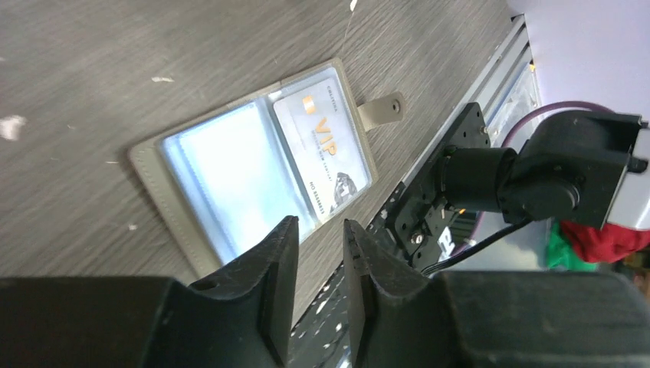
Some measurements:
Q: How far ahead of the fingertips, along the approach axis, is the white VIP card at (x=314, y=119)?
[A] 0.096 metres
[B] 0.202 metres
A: [A]
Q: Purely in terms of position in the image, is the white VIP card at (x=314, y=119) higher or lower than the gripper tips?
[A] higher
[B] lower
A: [A]
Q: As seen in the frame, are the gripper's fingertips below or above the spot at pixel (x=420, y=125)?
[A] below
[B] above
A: [A]
